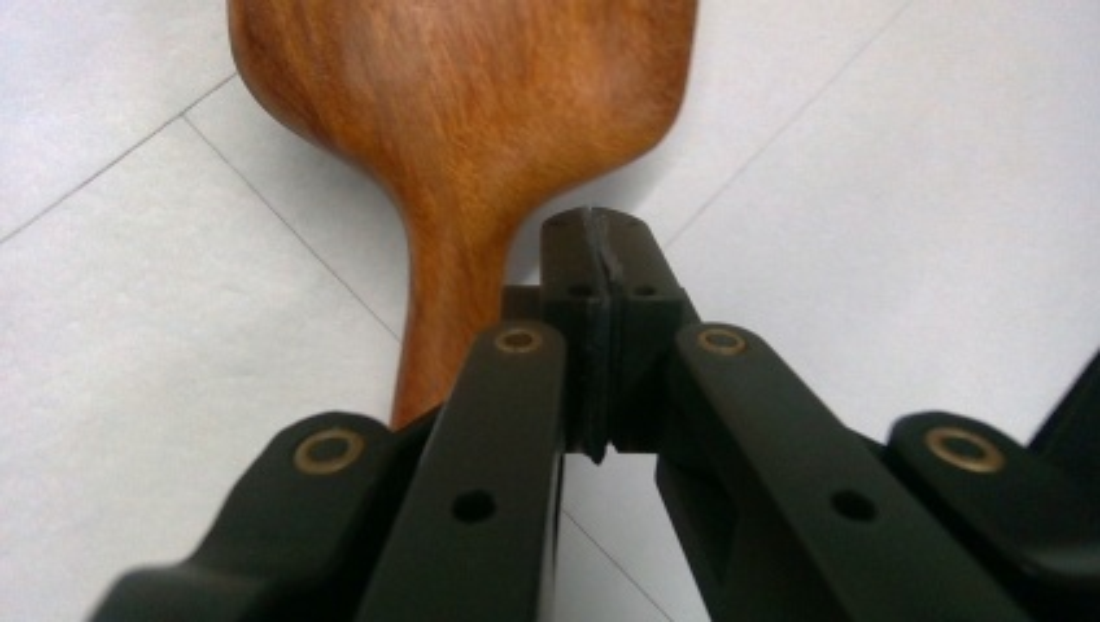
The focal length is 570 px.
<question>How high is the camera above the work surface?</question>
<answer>Roughly 12.7 centimeters.</answer>
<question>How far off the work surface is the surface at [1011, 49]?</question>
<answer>Roughly 0.0 centimeters.</answer>
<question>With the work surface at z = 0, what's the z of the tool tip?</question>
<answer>Roughly 2.3 centimeters.</answer>
